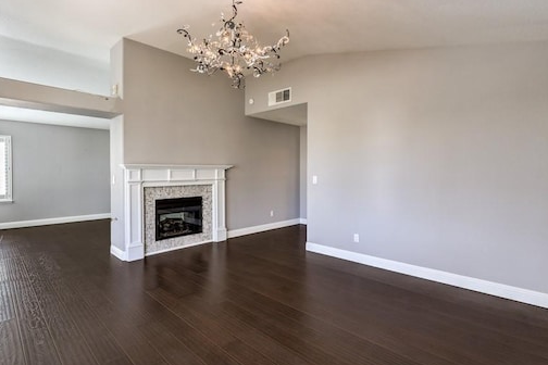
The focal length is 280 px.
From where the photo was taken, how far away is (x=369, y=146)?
4.15 metres

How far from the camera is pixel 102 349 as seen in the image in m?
2.21

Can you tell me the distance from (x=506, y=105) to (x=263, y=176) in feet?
14.4

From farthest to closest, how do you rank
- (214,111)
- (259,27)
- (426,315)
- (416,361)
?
(214,111)
(259,27)
(426,315)
(416,361)

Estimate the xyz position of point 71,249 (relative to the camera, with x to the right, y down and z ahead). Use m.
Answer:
(-3.62, 1.18, 5.04)

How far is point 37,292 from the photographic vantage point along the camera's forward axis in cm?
323

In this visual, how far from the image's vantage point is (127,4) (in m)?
3.15

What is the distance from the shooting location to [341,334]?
245cm

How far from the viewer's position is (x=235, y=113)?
5770mm

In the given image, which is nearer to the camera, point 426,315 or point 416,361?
point 416,361

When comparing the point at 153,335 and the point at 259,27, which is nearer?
the point at 153,335

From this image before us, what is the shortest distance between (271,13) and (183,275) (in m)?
3.40

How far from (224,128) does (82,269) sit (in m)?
3.30

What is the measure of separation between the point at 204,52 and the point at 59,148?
22.5 feet

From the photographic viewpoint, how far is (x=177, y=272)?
3.91 meters

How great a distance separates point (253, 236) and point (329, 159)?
2.44 m

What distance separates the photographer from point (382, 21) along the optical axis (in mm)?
3015

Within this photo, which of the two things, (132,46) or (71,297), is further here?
(132,46)

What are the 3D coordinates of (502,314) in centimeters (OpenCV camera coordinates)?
(224, 129, 282)

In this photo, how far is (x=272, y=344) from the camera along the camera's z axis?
89.7 inches

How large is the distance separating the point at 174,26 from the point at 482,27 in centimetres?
356

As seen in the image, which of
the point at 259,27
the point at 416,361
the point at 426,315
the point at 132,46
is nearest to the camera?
the point at 416,361

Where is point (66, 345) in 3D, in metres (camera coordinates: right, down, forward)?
(-1.64, 1.29, 2.25)
